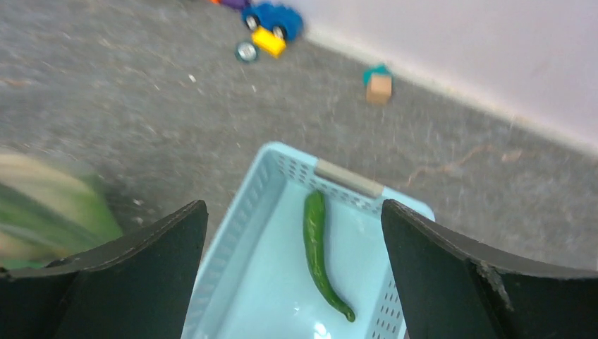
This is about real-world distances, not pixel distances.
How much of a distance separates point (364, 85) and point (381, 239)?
239mm

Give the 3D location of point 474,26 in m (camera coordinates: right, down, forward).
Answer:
(0.231, -0.187, 0.393)

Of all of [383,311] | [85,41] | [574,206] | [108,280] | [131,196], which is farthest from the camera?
[85,41]

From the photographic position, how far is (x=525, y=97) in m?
0.451

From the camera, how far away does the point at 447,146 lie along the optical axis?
45.4 cm

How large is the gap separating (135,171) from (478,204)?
1.579ft

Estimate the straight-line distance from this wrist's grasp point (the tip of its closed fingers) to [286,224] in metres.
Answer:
0.261

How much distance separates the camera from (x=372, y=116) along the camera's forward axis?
464 mm

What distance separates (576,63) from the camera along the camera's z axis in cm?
37.6

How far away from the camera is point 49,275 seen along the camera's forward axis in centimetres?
5.5

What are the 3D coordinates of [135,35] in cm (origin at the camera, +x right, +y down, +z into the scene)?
(-26.2, -21.8, 49.0)

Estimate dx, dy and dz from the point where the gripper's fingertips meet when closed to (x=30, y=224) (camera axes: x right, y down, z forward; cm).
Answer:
(-20.9, 2.6, 8.9)

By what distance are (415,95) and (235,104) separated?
0.280 m

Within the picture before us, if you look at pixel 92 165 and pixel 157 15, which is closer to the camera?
pixel 92 165

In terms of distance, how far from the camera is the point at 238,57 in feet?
1.588

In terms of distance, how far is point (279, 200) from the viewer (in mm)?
414

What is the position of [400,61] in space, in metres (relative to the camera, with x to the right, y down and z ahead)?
(0.167, -0.175, 0.490)

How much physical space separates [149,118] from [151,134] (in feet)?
0.088

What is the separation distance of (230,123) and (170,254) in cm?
36.2

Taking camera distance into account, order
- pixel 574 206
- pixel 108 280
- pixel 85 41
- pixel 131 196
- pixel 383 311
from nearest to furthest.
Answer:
pixel 108 280 < pixel 383 311 < pixel 131 196 < pixel 574 206 < pixel 85 41

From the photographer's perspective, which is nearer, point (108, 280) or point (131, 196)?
point (108, 280)

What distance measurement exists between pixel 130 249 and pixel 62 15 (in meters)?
0.600

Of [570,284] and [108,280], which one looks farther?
[108,280]

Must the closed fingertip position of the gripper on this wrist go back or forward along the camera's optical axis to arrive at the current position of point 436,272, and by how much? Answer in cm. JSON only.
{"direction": "back", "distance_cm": 5.9}

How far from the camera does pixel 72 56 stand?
47.3cm

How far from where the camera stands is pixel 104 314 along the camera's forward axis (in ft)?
0.227

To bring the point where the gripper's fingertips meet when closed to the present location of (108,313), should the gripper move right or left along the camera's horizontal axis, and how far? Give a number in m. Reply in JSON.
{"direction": "left", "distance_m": 0.043}
